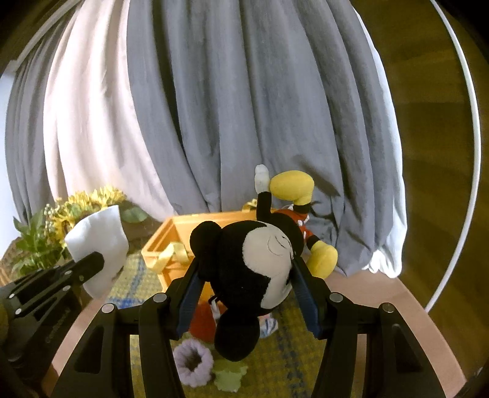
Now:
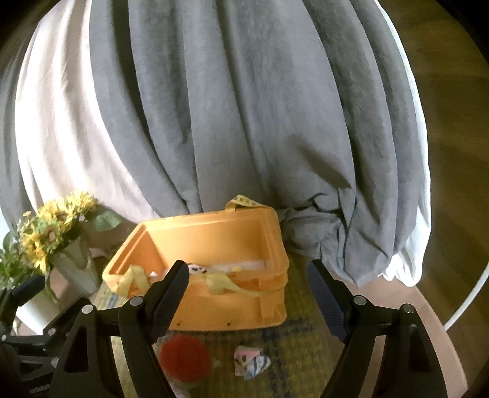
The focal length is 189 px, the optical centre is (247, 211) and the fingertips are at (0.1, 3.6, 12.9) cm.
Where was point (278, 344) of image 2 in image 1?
[284, 314]
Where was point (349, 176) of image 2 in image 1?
[338, 187]
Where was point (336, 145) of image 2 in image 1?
[328, 162]
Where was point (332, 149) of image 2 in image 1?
[325, 165]
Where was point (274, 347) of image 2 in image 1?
[280, 316]
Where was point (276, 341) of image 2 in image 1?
[282, 312]
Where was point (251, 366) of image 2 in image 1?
[263, 327]
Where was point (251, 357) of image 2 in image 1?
[263, 319]
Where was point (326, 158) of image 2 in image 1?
[321, 172]
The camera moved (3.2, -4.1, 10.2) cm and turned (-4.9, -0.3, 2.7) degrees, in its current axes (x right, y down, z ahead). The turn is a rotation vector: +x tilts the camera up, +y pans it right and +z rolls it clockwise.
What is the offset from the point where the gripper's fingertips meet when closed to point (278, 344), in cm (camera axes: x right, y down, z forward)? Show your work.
Match in image 1: (284, 314)
Lens distortion: too large to triangulate
Depth ≈ 24.7 cm
Right of the camera ≈ 5.0 cm
Down from the camera ≈ 21.6 cm
From the fingertips = (right, down, depth) − fingertips = (5.0, 21.6, 24.7) − (0.1, 3.6, 12.9) = (4.9, 18.0, 11.8) cm
Would the fingertips close on that exact spot? no
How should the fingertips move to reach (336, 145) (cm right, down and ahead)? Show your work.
Match in image 1: (328, 162)
Lens distortion: too large to triangulate
Depth ≈ 27.7 cm
Right of the camera ≈ 14.8 cm
Down from the camera ≈ -11.0 cm
From the fingertips = (right, down, depth) − fingertips = (14.8, -11.0, 27.7) − (0.1, 3.6, 12.9) = (14.7, -14.6, 14.8) cm
Would the fingertips close on that exact spot? no
